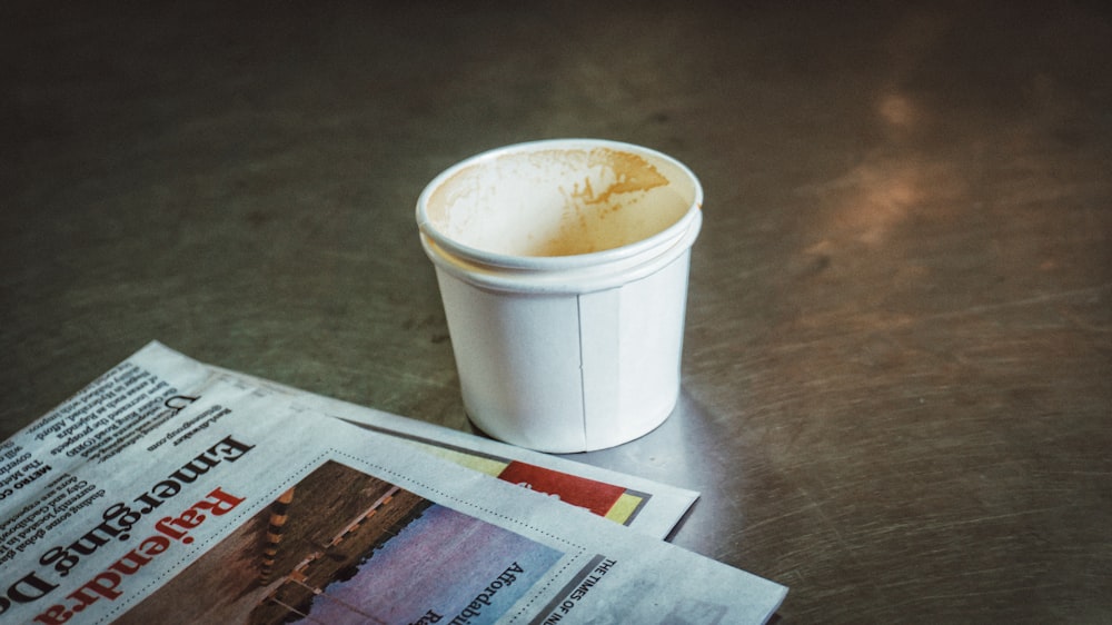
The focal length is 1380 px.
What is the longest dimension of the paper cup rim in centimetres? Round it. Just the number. 7
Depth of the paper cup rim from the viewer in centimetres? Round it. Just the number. 34
